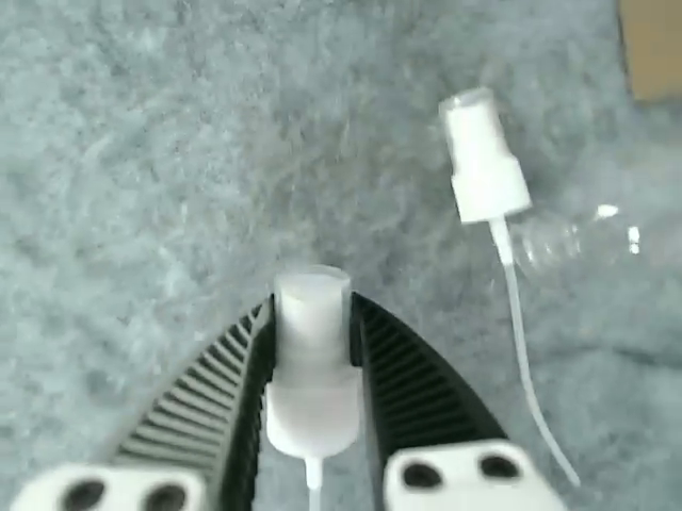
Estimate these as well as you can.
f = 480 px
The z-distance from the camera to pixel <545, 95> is 15.3 cm.
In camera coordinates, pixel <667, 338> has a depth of 16.0 cm.
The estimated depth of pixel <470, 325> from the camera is 16.2 cm.
